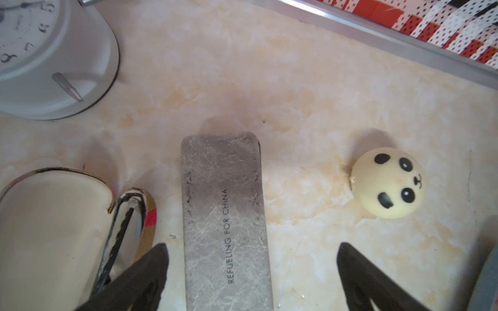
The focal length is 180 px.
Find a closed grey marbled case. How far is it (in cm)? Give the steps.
Pixel: (223, 215)
Opposite edges: (183, 226), (264, 221)
Size in pixels = √((264 − 183)² + (226 − 221)²) = 81 px
True size ≈ 6.4 cm
Depth = focal length × true size / size in pixels = 180 × 6.4 / 81 = 14.2 cm
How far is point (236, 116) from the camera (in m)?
0.19
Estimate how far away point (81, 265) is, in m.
0.15
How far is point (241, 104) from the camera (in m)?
0.19
